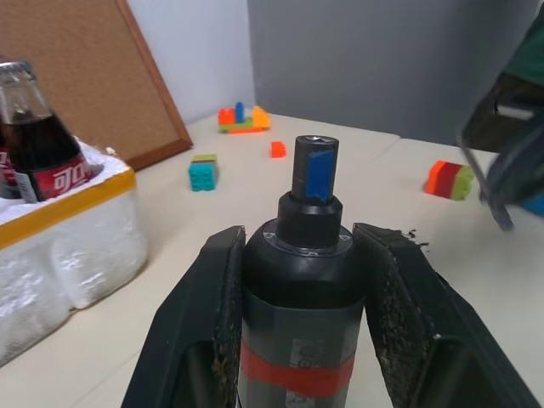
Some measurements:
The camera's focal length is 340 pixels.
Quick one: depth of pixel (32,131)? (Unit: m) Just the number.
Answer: 0.224
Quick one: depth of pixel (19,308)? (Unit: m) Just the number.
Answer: 0.225
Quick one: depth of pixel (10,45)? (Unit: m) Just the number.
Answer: 0.407
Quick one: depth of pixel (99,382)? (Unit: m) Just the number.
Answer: 0.216
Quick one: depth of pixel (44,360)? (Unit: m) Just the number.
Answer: 0.233
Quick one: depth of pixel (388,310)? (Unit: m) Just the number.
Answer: 0.073
